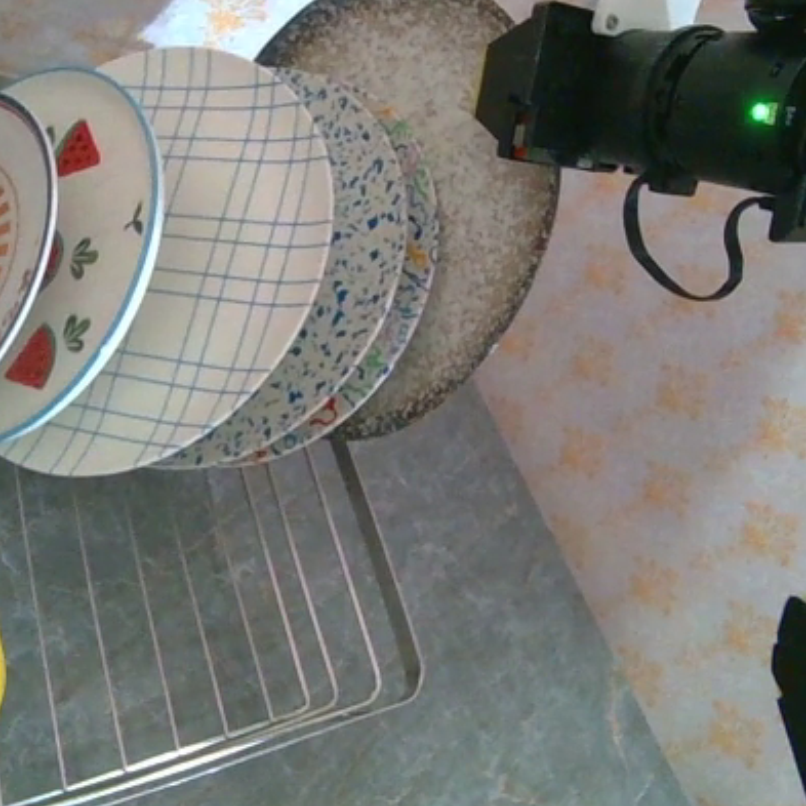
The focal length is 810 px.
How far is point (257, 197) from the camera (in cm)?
43.0
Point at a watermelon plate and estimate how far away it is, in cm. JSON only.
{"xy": [81, 284], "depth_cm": 39.7}
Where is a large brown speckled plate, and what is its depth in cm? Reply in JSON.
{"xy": [435, 99], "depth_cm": 44.8}
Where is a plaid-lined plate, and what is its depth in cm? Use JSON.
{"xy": [222, 245], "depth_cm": 42.8}
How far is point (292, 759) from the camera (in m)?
0.478
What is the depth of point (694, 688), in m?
0.741
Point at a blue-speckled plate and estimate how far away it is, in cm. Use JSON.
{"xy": [353, 284], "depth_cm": 43.8}
